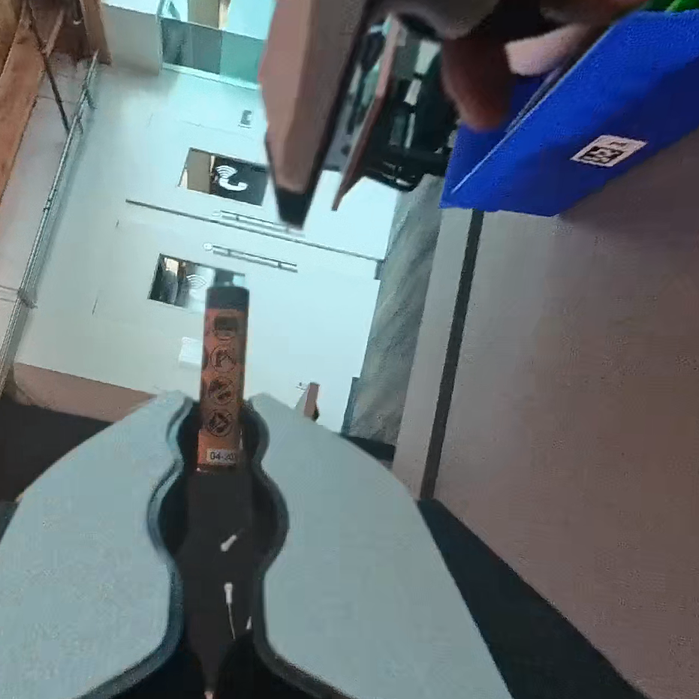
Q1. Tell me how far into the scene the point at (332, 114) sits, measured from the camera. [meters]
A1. 0.125 meters

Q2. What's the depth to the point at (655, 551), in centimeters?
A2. 35.3 centimeters

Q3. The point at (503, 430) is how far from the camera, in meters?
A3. 0.582 meters

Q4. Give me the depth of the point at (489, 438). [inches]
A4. 24.0 inches

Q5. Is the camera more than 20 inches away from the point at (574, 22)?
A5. No

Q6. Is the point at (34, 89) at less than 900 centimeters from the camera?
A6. Yes

